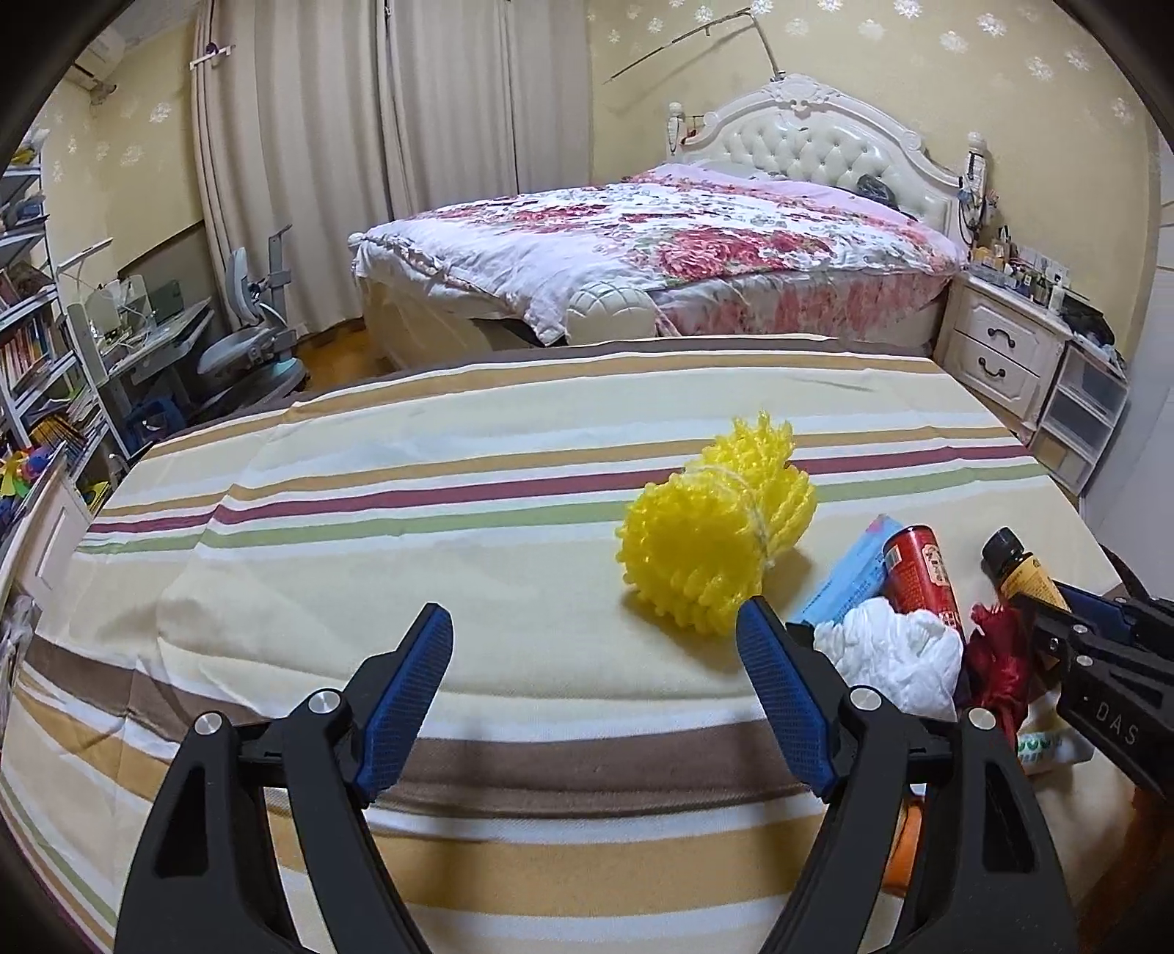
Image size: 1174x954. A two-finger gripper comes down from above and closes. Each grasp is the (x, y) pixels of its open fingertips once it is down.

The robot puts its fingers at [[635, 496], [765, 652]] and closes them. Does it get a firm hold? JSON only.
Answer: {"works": true}

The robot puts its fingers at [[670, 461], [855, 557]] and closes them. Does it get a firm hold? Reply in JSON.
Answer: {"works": true}

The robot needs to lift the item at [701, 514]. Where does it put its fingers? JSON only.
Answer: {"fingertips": [[665, 478], [817, 582]]}

